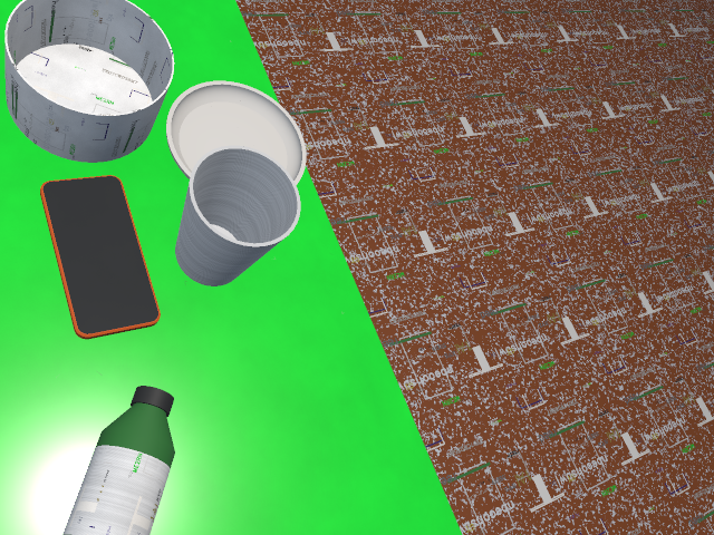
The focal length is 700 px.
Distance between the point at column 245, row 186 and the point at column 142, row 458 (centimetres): 24.3 cm
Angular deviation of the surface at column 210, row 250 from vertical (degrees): 7 deg
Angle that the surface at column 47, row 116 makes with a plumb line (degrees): 2 deg
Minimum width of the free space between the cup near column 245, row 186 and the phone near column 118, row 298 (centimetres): 2.9 cm
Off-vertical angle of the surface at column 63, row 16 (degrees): 2 deg
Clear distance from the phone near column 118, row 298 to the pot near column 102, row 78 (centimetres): 1.8 cm
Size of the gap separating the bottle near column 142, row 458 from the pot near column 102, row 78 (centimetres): 21.7 cm
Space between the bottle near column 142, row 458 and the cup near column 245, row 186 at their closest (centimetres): 11.1 cm
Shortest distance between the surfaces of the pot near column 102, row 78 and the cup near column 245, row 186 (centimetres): 7.6 cm
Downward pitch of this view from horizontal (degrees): 52 deg
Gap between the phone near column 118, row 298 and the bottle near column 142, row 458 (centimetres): 5.7 cm
